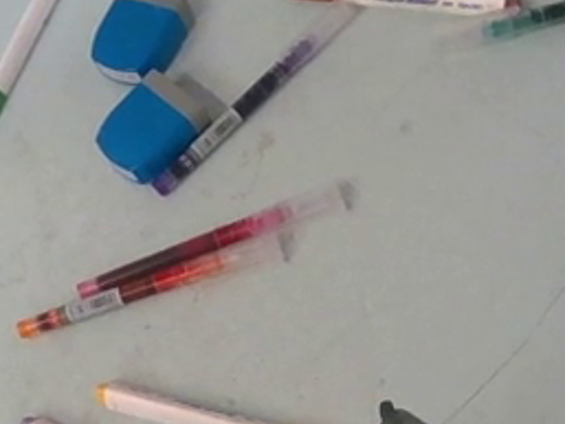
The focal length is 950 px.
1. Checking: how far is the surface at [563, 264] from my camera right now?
43.7 cm
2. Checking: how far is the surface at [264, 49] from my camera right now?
52.9 cm
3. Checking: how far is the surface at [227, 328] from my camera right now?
45.8 cm
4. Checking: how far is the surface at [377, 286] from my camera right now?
45.1 cm
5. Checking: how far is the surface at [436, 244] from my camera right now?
45.4 cm
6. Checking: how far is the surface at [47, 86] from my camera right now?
55.5 cm
